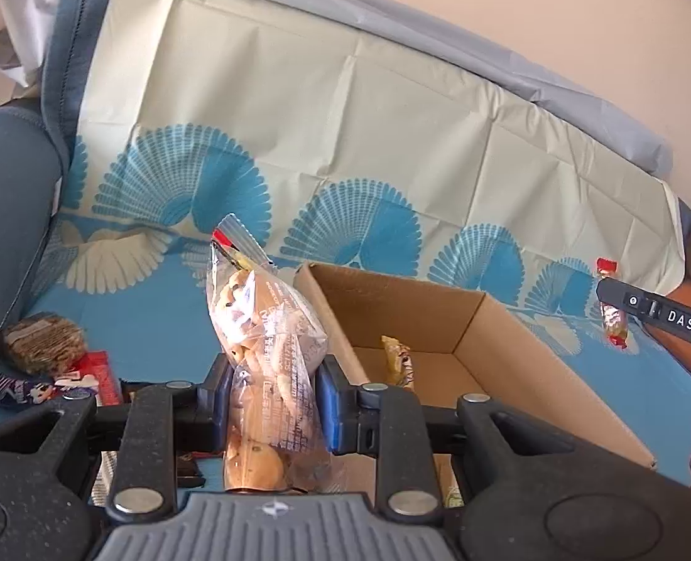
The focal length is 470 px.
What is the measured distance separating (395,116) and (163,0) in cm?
43.2

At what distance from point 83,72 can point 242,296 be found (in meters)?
0.62

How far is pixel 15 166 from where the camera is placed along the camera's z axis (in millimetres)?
409

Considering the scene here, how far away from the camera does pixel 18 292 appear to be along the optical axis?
1.330 ft

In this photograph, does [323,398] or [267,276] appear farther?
[267,276]

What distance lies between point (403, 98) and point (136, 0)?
47.6 cm

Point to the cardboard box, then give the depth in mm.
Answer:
(481, 367), 616 mm

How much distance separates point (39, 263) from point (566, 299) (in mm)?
1127

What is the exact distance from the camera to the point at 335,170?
0.75 metres

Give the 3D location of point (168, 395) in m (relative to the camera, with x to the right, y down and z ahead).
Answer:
(-0.037, 0.025, 0.093)

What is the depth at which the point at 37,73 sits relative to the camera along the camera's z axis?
1.732 ft

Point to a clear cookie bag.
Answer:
(265, 335)

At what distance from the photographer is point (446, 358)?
0.65 m

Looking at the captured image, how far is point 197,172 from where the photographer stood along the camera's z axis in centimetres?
63.2

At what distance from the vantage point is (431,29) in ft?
2.69

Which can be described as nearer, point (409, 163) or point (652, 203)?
point (409, 163)

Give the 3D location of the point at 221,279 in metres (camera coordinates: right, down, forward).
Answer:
(-0.039, 0.000, 0.145)

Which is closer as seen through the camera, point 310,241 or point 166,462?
point 166,462

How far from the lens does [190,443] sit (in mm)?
96
